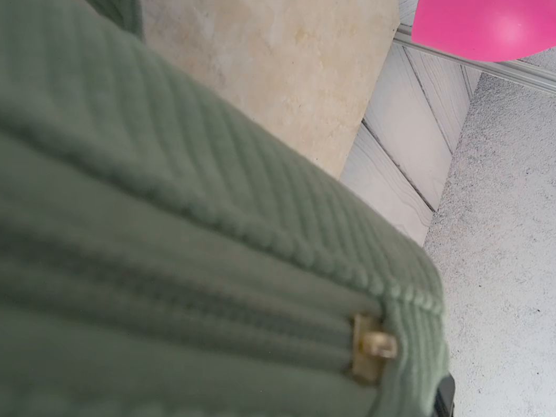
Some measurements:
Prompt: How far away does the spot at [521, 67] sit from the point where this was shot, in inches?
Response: 24.5 inches

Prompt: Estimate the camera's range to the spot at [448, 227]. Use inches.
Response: 27.4 inches

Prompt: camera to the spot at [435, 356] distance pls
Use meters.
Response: 0.074 meters

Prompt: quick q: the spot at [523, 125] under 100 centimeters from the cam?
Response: yes

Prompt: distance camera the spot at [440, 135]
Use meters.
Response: 0.707 meters

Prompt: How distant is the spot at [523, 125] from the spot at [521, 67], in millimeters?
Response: 115 millimeters

